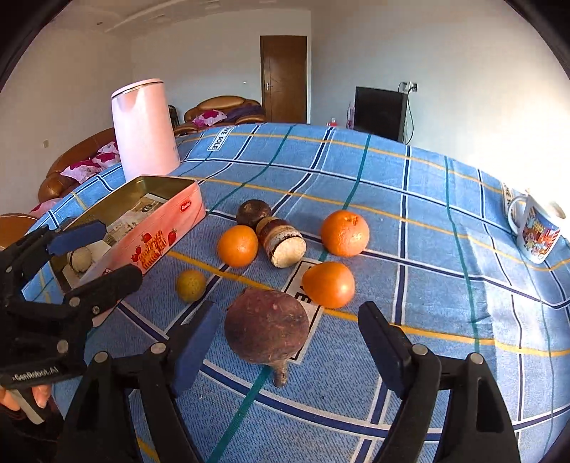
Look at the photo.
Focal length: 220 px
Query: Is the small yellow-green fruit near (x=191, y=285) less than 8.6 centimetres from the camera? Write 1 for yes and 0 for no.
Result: 0
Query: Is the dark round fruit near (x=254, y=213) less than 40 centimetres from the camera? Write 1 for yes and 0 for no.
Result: 1
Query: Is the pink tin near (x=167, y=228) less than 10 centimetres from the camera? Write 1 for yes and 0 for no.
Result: 0
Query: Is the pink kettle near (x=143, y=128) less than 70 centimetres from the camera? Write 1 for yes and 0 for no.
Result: 1
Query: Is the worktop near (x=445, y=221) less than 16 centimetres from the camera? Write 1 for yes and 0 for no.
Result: 0
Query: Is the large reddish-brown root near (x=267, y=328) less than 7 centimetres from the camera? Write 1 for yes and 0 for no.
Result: 0
